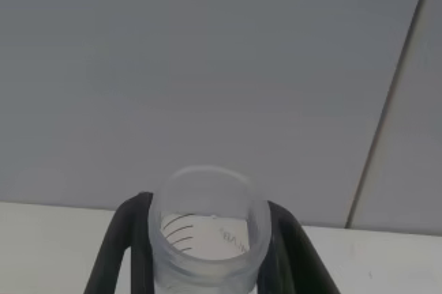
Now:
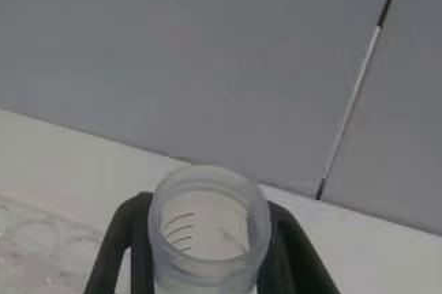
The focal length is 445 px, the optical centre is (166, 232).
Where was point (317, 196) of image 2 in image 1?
[346, 225]
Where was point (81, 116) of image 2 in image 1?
[68, 190]
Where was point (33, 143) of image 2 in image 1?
[17, 231]
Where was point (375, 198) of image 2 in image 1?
[407, 214]
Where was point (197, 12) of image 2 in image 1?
[207, 55]
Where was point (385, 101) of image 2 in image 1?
[414, 115]
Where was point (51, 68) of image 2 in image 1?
[28, 143]
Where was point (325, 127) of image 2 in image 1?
[352, 152]
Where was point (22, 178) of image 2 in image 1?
[22, 274]
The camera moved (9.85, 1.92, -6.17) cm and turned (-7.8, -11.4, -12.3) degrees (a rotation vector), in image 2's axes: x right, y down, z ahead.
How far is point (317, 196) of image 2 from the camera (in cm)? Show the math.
Match in image 1: (346, 225)
Lens distortion: small
With the camera's turn undone = (346, 225) rotated by (7.8, 11.4, 12.3) degrees = (464, 214)
Disparity in x = 464 - 317 = 147 px
Pixels from centre = 464 - 166 = 298 px
Depth = (focal length * move right - pixels from centre * move ahead) / disparity = (445 * 9.85 - 298 * (-6.17)) / 147 = (4383.25 - (-1838.66)) / 147 = 6221.91 / 147 = 42.3 cm
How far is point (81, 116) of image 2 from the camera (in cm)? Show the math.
Match in image 1: (68, 190)
Lens distortion: small
With the camera's turn undone = (68, 190) rotated by (7.8, 11.4, 12.3) degrees = (174, 119)
Disparity in x = 174 - 81 = 93 px
Pixels from centre = 174 - 166 = 8 px
Depth = (focal length * move right - pixels from centre * move ahead) / disparity = (445 * 9.85 - 8 * (-6.17)) / 93 = (4383.25 - (-49.36)) / 93 = 4432.61 / 93 = 47.7 cm
